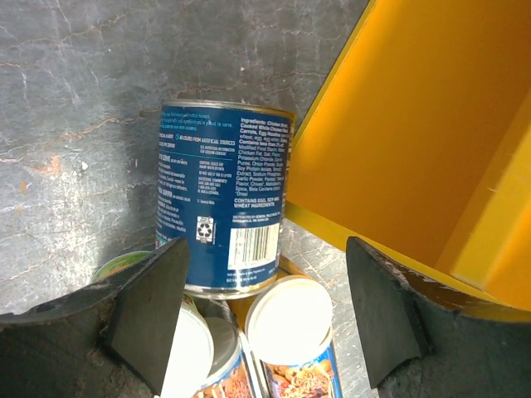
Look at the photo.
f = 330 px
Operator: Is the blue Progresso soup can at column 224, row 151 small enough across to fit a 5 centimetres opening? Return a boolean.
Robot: false
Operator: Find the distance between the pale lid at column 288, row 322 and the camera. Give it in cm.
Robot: 22.2 centimetres
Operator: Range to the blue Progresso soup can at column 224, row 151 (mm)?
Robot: 175 millimetres
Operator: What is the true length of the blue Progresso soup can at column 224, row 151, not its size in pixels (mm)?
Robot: 110 millimetres
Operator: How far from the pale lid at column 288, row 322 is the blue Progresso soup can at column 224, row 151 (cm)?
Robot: 12.6 centimetres
